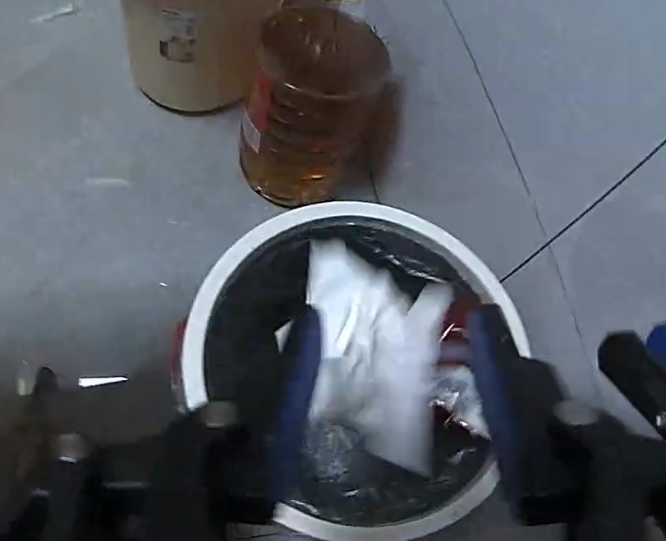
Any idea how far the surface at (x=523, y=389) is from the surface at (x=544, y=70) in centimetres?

32 cm

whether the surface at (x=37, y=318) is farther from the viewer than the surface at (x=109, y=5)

No

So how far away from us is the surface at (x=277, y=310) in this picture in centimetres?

46 cm

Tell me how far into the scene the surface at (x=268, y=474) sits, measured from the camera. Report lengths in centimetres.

8 cm

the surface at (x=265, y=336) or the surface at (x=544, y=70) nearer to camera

The surface at (x=544, y=70)

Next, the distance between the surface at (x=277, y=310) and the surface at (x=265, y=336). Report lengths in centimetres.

3 cm

